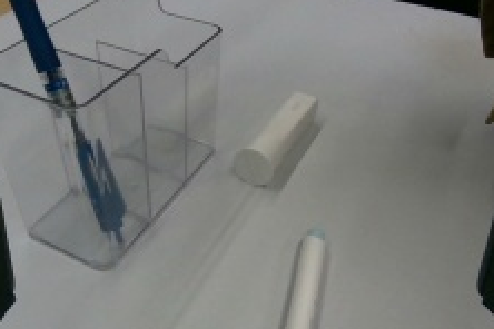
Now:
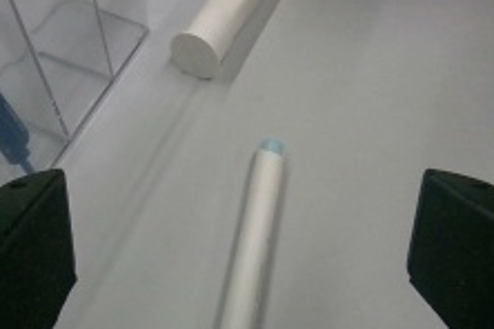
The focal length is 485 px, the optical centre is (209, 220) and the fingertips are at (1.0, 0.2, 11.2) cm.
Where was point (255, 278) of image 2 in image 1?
[307, 328]
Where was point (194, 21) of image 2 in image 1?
[254, 141]
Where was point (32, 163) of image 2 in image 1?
[122, 233]
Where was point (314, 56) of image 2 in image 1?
[346, 176]
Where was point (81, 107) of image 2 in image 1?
[160, 199]
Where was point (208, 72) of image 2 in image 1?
[262, 179]
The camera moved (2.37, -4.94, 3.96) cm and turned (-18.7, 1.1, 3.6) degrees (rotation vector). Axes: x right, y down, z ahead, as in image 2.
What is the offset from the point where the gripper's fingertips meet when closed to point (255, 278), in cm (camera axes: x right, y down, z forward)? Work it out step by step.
Same point in image 1: (307, 328)
Lens distortion: small
Corrected for the turn = (307, 328) rotated by (18.7, -1.1, -3.6) degrees = (297, 162)
Parallax in y = 162 - 278 = -116 px
Pixels from centre = 162 - 220 = -58 px
Depth = (focal length * move down - pixels from centre * move ahead) / parallax = (485 * (-4.94) - (-58) * 3.96) / (-116) = (-2395.9 - (-229.68)) / (-116) = -2166.22 / (-116) = 18.7 cm
Right of the camera = (x - centre x) * depth / focal length = (255 - 209) * 18.7 / 485 = 1.8 cm
Down from the camera = (y - centre y) * depth / focal length = (278 - 220) * 18.7 / 485 = 2.2 cm
Offset = (right, down, depth) - fingertips = (1.8, 2.2, 18.7) - (1.0, 0.2, 11.2) = (0.8, 2.0, 7.5) cm
Between the fingers? no
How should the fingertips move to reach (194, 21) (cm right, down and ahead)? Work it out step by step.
Same point in image 1: (254, 141)
Lens distortion: small
Corrected for the turn = (254, 141) rotated by (18.7, -1.1, -3.6) degrees = (238, -40)
Parallax in y = -40 - 21 = -61 px
Pixels from centre = -40 - 220 = -260 px
Depth = (focal length * move down - pixels from centre * move ahead) / parallax = (485 * (-4.94) - (-260) * 3.96) / (-61) = (-2395.9 - (-1029.6)) / (-61) = -1366.3 / (-61) = 22.4 cm
Right of the camera = (x - centre x) * depth / focal length = (194 - 209) * 22.4 / 485 = -0.7 cm
Down from the camera = (y - centre y) * depth / focal length = (21 - 220) * 22.4 / 485 = -9.2 cm
Offset = (right, down, depth) - fingertips = (-0.7, -9.2, 22.4) - (1.0, 0.2, 11.2) = (-1.7, -9.4, 11.2) cm
Between the fingers? no
